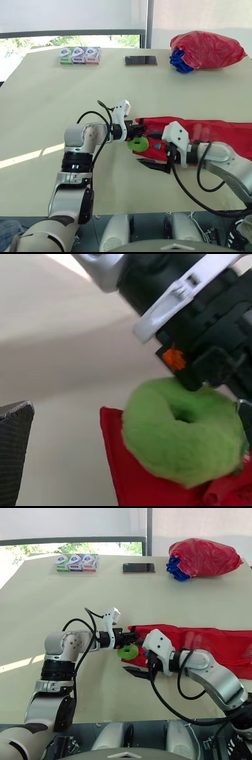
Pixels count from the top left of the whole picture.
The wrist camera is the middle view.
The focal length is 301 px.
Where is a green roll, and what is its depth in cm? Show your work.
Position in the image: (183, 436)
Edges: (124, 409), (244, 454)
Size in pixels = √((244 - 124)² + (454 - 409)²) = 128 px
True size ≈ 5.3 cm
Distance from the camera = focal length · true size / size in pixels = 301 · 5.3 / 128 = 12.5 cm
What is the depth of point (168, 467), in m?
0.117
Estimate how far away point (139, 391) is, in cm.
14.5
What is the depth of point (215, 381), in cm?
13.9
